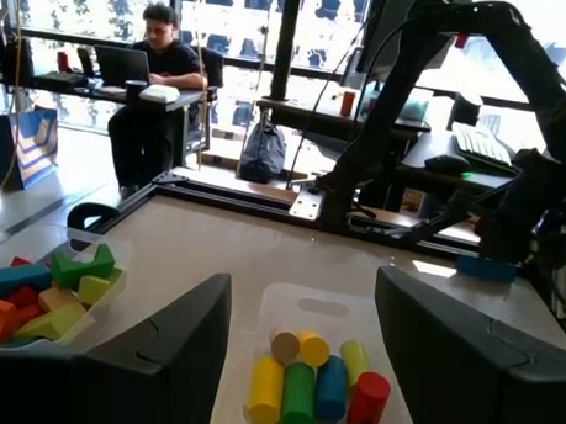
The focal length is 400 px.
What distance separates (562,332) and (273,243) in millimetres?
449

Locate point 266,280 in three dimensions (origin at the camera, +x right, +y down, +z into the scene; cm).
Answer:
(-2.5, 10.2, 59.6)

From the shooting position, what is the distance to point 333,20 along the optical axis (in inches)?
122.12

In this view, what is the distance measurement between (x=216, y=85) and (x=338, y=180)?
7.606 feet

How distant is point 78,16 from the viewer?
122.58 inches

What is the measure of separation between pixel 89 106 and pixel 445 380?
3.869m

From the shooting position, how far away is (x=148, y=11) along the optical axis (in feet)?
8.002

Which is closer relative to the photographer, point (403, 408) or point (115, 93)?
point (403, 408)

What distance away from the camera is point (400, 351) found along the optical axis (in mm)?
91

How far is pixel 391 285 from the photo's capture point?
97mm

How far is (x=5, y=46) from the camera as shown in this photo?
6.534 feet

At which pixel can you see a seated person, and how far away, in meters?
(152, 79), 2.217 meters

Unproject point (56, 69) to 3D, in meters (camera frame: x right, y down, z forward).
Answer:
(-1.373, -0.863, 2.316)

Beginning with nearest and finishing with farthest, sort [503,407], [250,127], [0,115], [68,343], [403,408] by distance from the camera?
[503,407] → [68,343] → [403,408] → [0,115] → [250,127]

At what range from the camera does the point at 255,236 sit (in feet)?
2.343

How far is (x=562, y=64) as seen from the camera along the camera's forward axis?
10.126 ft

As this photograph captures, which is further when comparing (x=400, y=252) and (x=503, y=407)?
(x=400, y=252)

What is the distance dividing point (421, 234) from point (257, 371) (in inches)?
18.25
